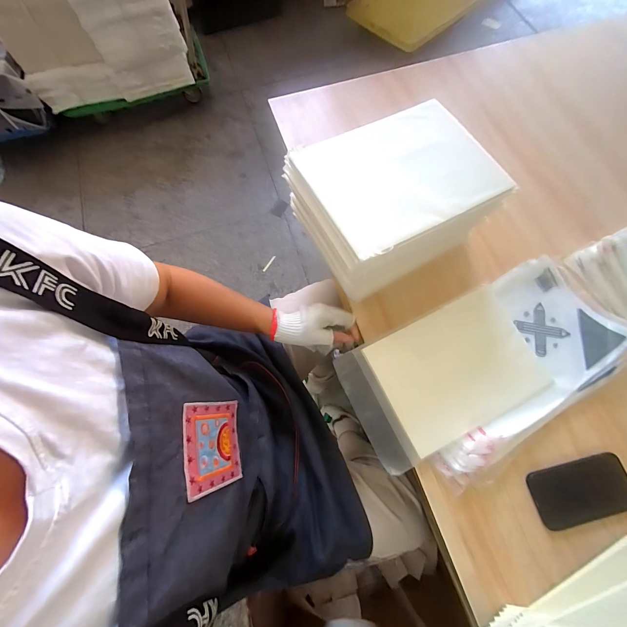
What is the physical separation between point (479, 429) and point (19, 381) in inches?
20.85

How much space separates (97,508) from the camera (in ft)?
0.57

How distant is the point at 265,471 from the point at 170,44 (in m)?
1.86

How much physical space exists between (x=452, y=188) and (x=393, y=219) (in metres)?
0.10

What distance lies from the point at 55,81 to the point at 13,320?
191.0 cm

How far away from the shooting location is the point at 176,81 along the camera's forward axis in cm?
151.5

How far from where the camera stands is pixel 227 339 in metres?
0.52

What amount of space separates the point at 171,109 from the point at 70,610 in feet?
6.98

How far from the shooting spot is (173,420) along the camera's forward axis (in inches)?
9.82

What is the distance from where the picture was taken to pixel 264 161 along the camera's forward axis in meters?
1.67

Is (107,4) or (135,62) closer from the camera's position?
(107,4)

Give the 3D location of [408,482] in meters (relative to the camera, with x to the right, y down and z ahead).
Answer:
(0.192, 0.343, 0.574)

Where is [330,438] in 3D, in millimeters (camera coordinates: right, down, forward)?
(32, 228, 520)

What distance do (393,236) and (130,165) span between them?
6.143 feet

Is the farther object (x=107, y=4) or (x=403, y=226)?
(x=107, y=4)

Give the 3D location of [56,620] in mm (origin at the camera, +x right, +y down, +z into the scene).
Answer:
(-128, 154, 142)

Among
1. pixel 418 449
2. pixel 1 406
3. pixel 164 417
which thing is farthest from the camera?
pixel 418 449

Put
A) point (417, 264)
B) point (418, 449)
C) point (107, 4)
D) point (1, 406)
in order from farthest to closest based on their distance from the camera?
point (107, 4), point (417, 264), point (418, 449), point (1, 406)

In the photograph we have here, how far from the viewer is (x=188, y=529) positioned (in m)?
0.23

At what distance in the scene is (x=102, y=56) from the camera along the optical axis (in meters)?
1.30

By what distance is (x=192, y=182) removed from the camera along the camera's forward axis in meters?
1.64

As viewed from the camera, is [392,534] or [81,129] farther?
[81,129]

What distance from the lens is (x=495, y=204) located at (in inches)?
16.11
